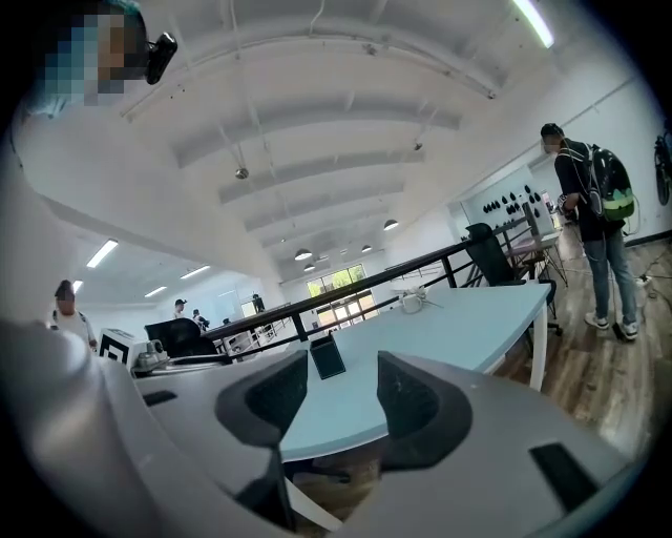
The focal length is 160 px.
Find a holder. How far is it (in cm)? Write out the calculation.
Location: (327, 355)
Edges: (314, 360), (339, 350)
Span in the image = sqrt((339 - 314)^2 + (360 - 350)^2) = 27 px
True span: about 9.0 cm
Depth = focal length * true span / span in the image = 160 * 9.0 / 27 = 53.3 cm
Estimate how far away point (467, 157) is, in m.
2.917
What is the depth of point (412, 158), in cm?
396.6
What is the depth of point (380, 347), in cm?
61.4
